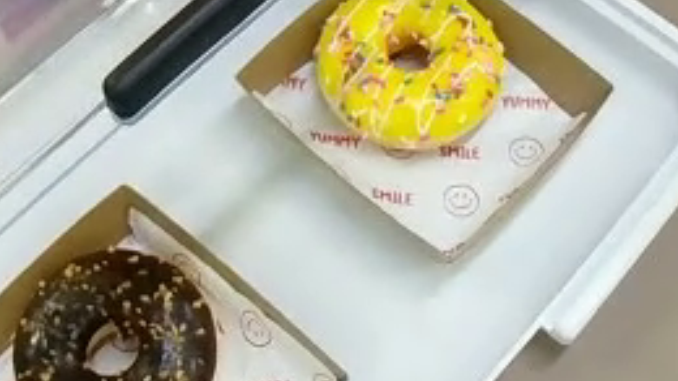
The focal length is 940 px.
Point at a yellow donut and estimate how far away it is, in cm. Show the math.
Location: (410, 61)
Endpoints: (346, 0), (473, 127)
Size in pixels = sqrt((473 - 346)^2 + (127 - 0)^2) = 180 px
True size ≈ 9.2 cm
Depth = focal length * true size / size in pixels = 940 * 9.2 / 180 = 48.0 cm
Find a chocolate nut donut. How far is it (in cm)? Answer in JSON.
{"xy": [136, 296], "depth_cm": 40.4}
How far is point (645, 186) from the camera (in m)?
0.457
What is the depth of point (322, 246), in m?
0.450
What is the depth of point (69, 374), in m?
0.393
